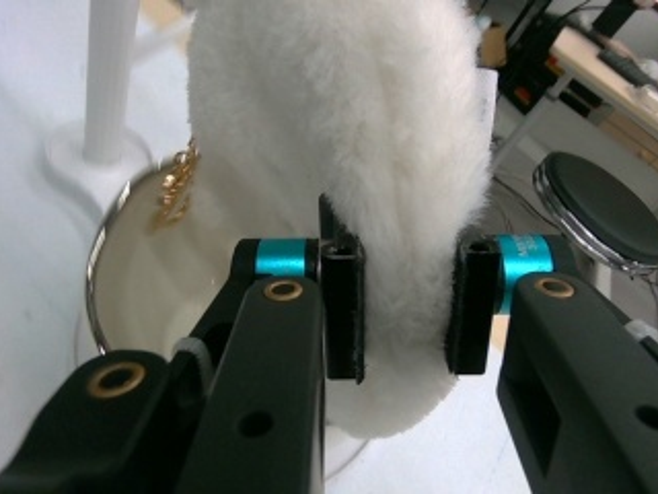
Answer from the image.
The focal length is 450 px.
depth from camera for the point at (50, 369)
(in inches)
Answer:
Maybe 8.0 inches.
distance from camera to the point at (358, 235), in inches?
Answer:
It's about 3.8 inches away.
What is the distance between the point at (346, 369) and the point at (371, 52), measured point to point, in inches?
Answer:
Roughly 2.6 inches in a straight line.
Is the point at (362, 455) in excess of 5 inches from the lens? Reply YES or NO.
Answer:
YES.
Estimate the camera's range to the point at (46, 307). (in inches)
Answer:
Close to 8.7 inches.
